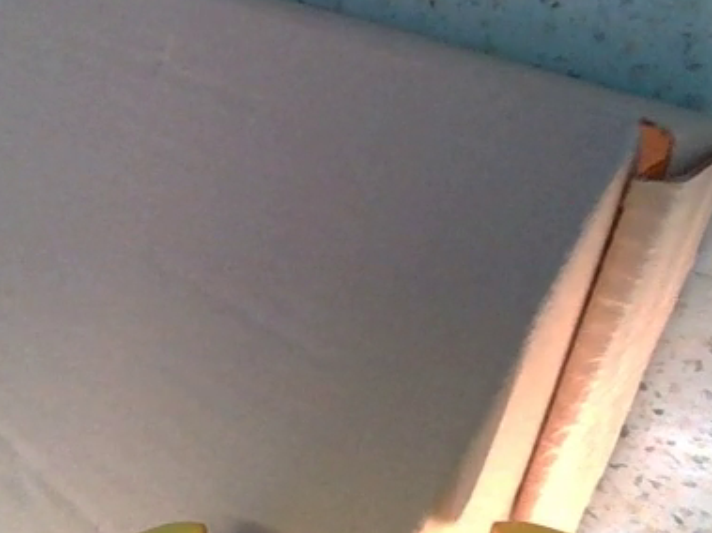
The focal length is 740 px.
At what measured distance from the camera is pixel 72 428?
0.374 feet

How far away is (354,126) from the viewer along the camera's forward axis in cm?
10.8

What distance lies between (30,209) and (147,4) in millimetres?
44

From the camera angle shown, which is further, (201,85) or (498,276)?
(201,85)

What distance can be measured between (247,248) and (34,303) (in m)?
0.04

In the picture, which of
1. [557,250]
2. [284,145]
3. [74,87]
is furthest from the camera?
[74,87]

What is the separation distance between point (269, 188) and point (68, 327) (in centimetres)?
4.2

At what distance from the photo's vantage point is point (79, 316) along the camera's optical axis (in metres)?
0.12

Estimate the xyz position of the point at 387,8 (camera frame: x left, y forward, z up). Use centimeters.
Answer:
(-0.7, 15.8, 5.5)

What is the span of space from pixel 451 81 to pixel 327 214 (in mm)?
25

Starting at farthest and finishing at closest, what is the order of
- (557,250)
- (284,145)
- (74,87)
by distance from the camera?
(74,87)
(284,145)
(557,250)

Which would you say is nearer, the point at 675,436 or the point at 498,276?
the point at 498,276

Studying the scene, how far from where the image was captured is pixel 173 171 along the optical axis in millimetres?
121

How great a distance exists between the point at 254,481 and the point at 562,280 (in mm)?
48

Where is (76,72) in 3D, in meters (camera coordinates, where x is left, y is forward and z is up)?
(0.054, 0.140, 0.037)

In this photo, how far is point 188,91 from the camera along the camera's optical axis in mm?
125

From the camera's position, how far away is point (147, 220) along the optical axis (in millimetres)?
120

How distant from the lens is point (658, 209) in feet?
0.31

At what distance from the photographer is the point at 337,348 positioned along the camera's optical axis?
0.10 metres

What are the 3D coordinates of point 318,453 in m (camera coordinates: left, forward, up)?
(0.005, 0.095, -0.024)

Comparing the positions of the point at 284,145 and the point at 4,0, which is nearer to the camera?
the point at 284,145

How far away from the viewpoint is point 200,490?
0.10 metres

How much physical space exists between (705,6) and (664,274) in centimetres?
4.6
